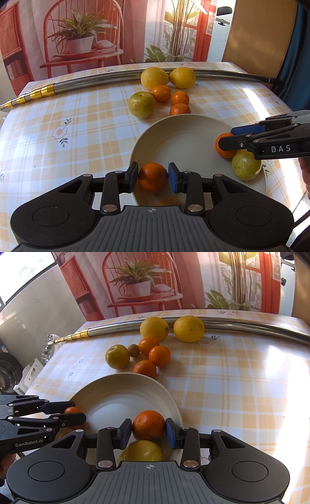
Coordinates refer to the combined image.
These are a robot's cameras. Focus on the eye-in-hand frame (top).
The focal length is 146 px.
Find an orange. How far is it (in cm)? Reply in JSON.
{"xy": [153, 179], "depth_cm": 13.2}
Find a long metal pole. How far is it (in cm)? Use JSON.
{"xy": [96, 83], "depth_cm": 31.7}
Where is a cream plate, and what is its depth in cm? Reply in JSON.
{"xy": [184, 139], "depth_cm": 22.3}
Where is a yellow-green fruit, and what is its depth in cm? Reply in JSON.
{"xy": [245, 165], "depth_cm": 15.9}
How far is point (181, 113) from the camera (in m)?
0.241
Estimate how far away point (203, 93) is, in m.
0.336
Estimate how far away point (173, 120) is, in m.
0.224
